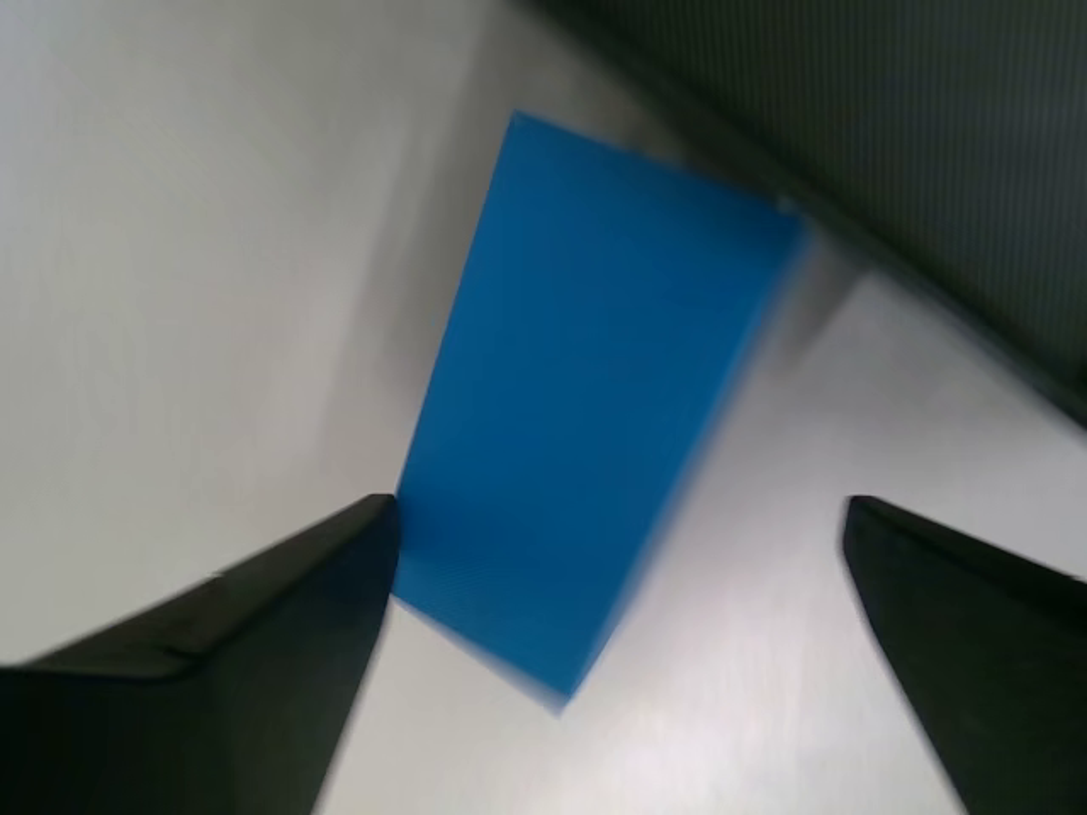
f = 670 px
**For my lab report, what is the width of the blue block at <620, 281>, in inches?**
Probably around 1.6 inches.

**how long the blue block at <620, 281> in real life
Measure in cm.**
8.1 centimetres.

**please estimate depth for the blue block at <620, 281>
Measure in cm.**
Looks like 9.5 centimetres.

